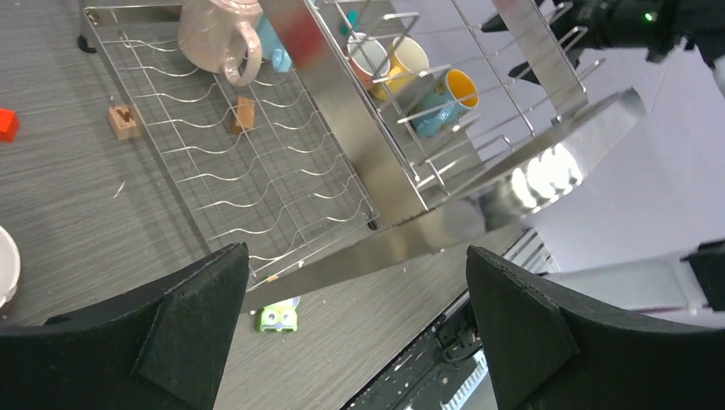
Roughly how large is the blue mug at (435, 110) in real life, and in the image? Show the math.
Real span ≈ 14.0 cm
Endpoints: (415, 128), (471, 80)
Span in the image = √((471 − 415)² + (128 − 80)²) = 74 px
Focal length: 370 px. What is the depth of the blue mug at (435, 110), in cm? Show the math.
Depth = focal length × real span / span in the image = 370 × 14.0 / 74 = 70.0 cm
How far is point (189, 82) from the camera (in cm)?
52.4
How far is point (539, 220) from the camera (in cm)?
85.1
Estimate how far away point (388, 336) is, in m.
0.564
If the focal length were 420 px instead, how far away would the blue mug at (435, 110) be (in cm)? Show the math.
Depth = focal length × real span / span in the image = 420 × 14.0 / 74 = 79.5 cm
